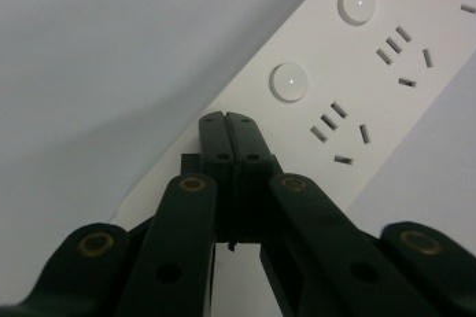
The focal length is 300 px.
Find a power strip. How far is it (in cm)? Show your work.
Pixel: (377, 66)
Opposite edges: (298, 10), (423, 112)
Apparent span = √((423 - 298)² + (112 - 10)²) = 161 px
True span ≈ 6.7 cm
Distance = focal length · true span / apparent span = 300 · 6.7 / 161 = 12.5 cm
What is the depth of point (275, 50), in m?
0.114
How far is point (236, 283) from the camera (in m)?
0.099
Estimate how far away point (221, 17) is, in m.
0.142
